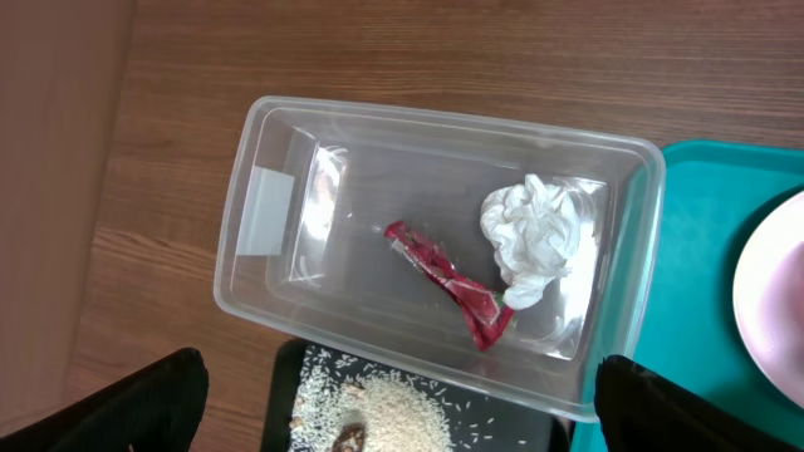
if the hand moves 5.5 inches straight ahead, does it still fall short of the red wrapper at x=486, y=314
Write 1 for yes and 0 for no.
1
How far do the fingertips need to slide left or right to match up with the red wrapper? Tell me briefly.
Close to 2.8 inches right.
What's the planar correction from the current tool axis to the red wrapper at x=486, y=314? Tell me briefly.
Move 2.8 inches right and 5.9 inches down.
